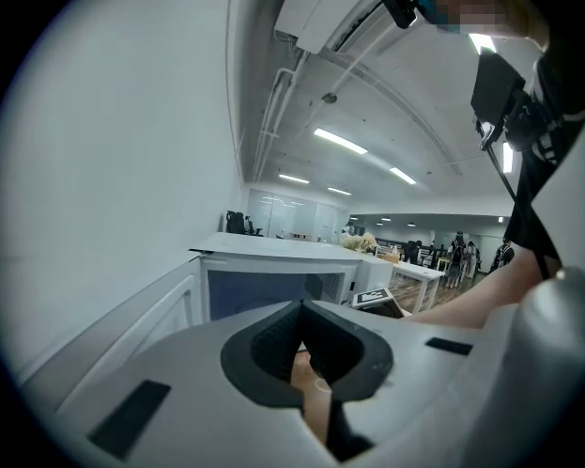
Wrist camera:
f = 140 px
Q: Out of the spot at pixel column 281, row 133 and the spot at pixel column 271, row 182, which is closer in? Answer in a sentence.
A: It's the spot at pixel column 281, row 133.
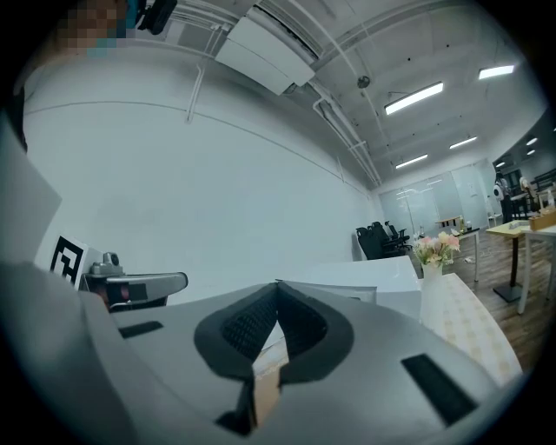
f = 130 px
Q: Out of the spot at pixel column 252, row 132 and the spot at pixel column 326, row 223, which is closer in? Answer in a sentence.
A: It's the spot at pixel column 252, row 132.
